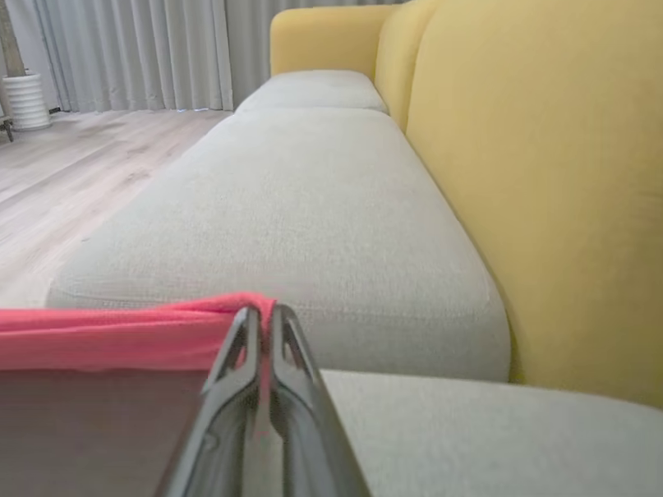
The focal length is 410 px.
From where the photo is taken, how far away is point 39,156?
211.7 cm

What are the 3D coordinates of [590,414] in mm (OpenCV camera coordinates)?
(177, 115, 297)

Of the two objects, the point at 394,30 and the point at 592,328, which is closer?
the point at 592,328

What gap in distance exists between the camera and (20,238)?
1216 mm

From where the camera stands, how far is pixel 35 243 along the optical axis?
118.9 cm

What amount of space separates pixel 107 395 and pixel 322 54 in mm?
2492

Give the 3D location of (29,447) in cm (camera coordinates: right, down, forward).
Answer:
(-17.6, 11.7, 20.1)

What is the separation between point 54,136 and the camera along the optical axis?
2.519 m

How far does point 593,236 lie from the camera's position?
15.14 inches

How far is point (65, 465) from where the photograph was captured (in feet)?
0.635

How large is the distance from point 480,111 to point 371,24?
1.927 m

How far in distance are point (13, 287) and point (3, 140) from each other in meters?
2.151

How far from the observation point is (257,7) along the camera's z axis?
3.078 metres

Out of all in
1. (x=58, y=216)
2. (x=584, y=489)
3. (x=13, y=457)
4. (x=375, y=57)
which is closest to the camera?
(x=13, y=457)

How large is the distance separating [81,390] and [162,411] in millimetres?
63

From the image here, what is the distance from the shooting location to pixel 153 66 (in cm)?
322.2

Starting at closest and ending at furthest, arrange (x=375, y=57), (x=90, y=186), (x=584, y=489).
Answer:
(x=584, y=489) → (x=90, y=186) → (x=375, y=57)

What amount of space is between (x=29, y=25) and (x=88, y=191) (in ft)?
7.868

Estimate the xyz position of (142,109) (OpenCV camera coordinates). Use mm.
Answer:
(-1618, -1203, 3366)

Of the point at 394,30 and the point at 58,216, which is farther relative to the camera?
the point at 394,30

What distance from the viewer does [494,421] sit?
27.6cm

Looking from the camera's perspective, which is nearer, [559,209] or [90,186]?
[559,209]

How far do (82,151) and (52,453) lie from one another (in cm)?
245.7
